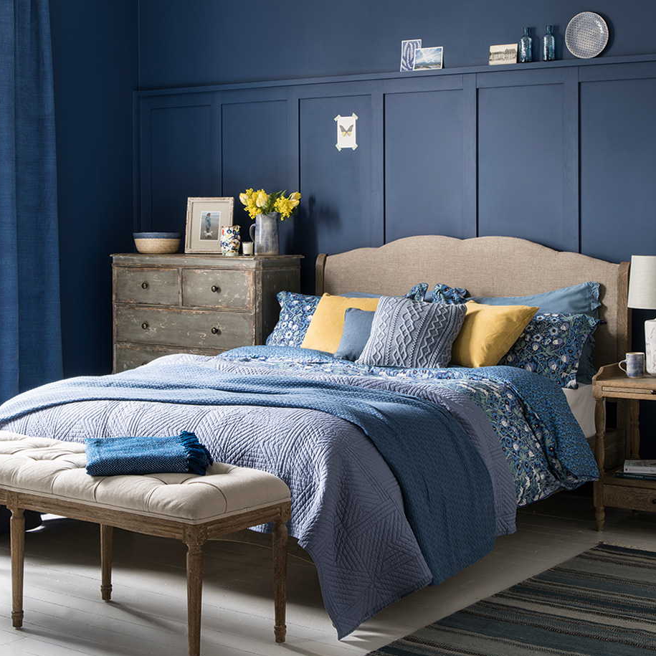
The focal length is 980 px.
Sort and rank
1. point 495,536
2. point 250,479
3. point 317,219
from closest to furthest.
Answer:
point 250,479 < point 495,536 < point 317,219

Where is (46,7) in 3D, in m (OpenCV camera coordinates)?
(-1.52, -1.74, 5.32)

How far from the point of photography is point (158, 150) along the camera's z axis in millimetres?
5999

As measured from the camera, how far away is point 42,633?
9.51 feet

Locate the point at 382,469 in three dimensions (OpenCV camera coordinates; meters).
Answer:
(0.17, 0.43, 3.00)

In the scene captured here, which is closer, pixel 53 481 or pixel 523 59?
pixel 53 481

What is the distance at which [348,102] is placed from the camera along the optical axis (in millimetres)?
5316

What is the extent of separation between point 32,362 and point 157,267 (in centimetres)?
85

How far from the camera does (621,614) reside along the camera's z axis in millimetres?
3069

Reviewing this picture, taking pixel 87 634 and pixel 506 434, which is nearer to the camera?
pixel 87 634

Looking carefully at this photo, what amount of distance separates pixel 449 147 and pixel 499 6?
0.72 meters

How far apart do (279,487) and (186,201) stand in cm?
342

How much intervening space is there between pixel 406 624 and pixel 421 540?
0.84 feet

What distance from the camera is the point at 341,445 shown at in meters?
2.96

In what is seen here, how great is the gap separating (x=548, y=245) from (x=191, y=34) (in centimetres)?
254

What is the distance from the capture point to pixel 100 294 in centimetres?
587

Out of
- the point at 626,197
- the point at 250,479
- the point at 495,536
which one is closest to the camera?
the point at 250,479

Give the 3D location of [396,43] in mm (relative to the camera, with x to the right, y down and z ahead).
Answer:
(361, -1494, 5175)

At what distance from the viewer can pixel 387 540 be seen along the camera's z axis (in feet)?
9.54

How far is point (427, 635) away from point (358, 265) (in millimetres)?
2683

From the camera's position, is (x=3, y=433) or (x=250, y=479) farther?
(x=3, y=433)

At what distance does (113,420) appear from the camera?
343 centimetres

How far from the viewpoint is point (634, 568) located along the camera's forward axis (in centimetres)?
353
